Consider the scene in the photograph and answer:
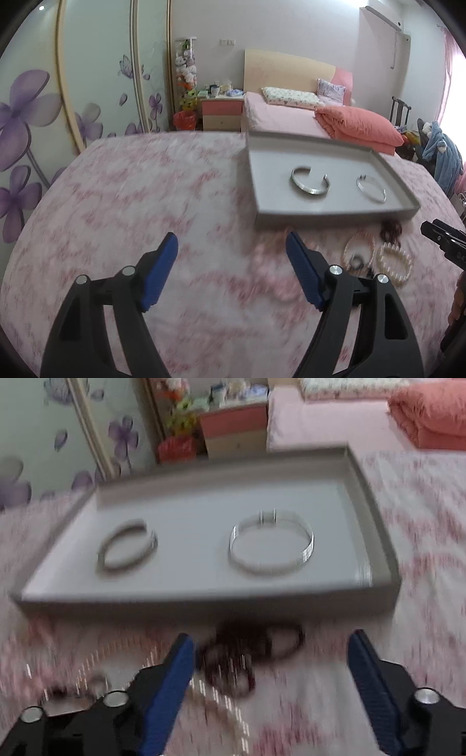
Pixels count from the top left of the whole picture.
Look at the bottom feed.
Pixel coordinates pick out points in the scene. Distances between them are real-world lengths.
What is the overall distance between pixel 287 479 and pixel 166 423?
7.171 ft

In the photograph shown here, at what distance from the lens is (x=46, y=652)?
22.7 centimetres

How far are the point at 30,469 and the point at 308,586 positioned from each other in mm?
1340

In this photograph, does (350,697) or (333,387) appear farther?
(333,387)

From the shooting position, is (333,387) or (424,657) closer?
(424,657)

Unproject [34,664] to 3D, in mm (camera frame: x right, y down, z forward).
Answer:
(-176, 85, 220)

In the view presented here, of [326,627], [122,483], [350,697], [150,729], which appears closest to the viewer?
[150,729]

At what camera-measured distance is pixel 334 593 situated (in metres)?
0.17

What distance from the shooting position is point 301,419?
135.3cm

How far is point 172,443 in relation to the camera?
2015 millimetres

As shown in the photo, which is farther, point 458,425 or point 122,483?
point 458,425

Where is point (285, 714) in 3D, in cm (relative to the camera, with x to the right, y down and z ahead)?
(2.7, 8.2, 15.5)

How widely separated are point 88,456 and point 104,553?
145.8cm

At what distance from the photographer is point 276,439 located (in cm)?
122.7

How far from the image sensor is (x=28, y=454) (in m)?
1.05

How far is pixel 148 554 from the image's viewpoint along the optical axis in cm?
28.4

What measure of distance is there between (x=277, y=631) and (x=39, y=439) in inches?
56.22

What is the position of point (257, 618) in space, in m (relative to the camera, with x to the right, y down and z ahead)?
(0.015, 0.033, 0.195)

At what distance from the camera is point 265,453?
333mm

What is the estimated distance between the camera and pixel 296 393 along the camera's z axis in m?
1.71

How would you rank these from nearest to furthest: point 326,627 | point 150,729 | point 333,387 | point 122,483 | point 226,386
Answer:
point 150,729 < point 326,627 < point 122,483 < point 333,387 < point 226,386

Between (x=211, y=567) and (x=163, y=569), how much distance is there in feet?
0.15

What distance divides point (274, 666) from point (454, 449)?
3.803ft
